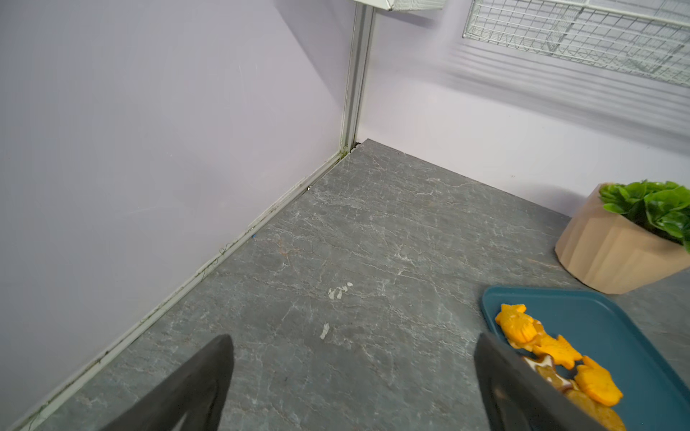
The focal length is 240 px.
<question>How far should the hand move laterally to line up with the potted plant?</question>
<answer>0.372 m to the right</answer>
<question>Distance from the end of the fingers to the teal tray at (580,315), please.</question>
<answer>0.425 m</answer>
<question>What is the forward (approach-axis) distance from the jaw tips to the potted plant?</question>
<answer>0.210 m</answer>
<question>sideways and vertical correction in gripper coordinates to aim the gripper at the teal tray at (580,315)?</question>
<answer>0.332 m to the right, 0.190 m down</answer>
